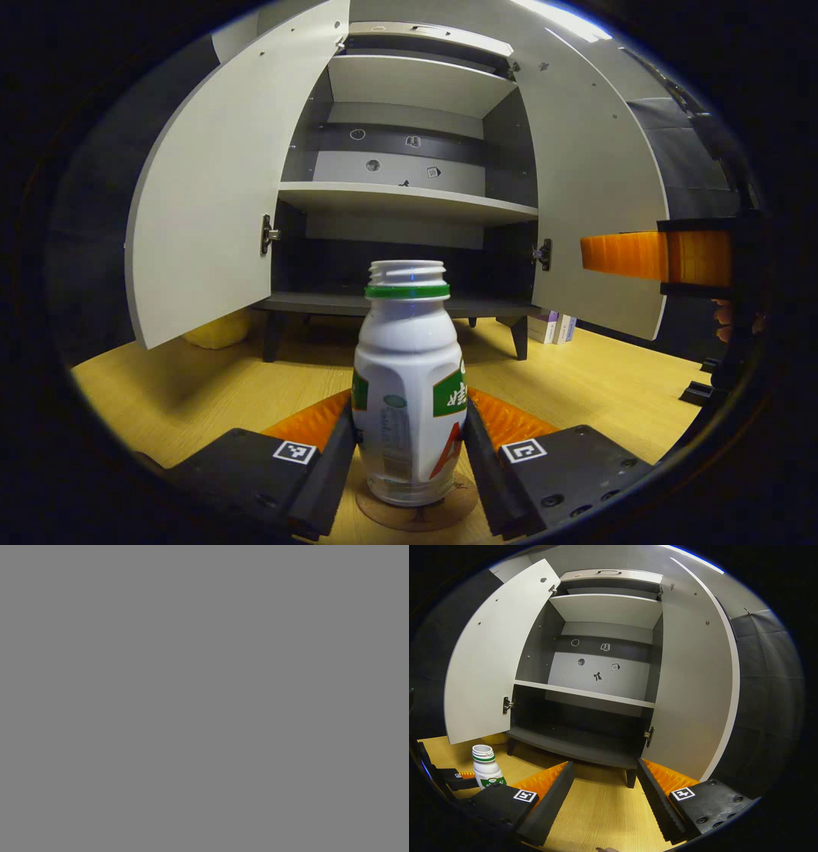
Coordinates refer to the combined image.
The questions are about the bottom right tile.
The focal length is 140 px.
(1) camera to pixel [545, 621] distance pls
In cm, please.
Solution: 44.2cm
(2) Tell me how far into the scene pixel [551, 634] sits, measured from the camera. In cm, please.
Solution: 52.6cm
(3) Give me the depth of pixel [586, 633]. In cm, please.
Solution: 60.9cm
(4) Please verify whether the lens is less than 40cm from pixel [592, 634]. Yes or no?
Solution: no
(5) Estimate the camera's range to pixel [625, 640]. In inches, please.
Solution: 23.9in
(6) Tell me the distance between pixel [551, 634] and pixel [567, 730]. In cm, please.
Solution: 52.2cm
